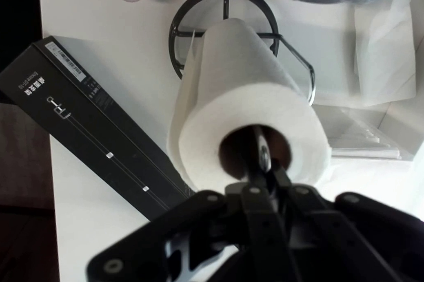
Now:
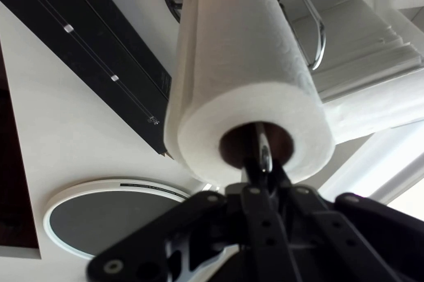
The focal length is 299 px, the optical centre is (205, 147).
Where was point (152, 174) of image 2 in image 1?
hidden
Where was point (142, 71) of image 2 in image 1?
[168, 180]
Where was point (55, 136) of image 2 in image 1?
[91, 246]
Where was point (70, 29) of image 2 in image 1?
[111, 155]
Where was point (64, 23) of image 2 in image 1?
[106, 152]
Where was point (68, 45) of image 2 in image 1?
[109, 168]
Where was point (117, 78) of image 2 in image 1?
[147, 188]
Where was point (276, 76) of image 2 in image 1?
moved
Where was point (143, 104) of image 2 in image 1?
[170, 208]
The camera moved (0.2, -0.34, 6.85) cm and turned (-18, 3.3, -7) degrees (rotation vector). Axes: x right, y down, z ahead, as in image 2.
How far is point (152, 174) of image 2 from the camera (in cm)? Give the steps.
Match in image 1: hidden, so can't triangulate
Depth by eye ≈ 69.8 cm
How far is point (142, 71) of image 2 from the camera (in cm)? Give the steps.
Match in image 1: (168, 180)
Lens distortion: small
Corrected for the turn = (168, 180) rotated by (18, -3.3, 7) degrees = (151, 79)
Shift in x = 151 - 142 = 9 px, too small to triangulate
Depth by eye ≈ 43.5 cm
